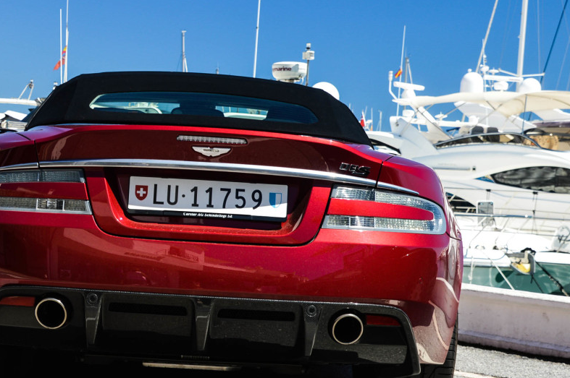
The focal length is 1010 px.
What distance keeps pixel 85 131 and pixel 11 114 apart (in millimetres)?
35542

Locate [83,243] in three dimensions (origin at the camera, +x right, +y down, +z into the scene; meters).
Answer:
(-0.68, 0.18, 3.37)

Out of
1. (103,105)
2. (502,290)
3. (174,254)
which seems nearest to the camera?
(174,254)

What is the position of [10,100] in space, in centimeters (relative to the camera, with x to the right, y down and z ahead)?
(-1118, -364, 4076)

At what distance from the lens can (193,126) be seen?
141 inches

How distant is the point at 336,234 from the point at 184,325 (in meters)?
0.61

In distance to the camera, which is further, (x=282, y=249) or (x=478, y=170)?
(x=478, y=170)

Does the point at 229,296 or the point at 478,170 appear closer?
the point at 229,296

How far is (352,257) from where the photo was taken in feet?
11.4

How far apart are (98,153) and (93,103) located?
93cm

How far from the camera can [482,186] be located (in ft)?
67.1

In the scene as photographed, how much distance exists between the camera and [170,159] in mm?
3451

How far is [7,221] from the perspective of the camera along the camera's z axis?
3.43 m

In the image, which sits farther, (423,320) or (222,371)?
(222,371)

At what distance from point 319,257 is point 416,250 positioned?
0.37 metres

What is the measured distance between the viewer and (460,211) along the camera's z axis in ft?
61.7

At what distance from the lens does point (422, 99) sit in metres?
26.7

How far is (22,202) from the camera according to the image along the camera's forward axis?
11.3ft

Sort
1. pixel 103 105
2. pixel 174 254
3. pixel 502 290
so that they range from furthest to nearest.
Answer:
pixel 502 290 → pixel 103 105 → pixel 174 254

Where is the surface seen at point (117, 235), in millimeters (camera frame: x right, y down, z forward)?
(-564, 156, 3384)

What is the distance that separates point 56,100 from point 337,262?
1.49 m

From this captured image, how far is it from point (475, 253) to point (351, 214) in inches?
474

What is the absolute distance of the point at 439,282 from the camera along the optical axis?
12.0ft
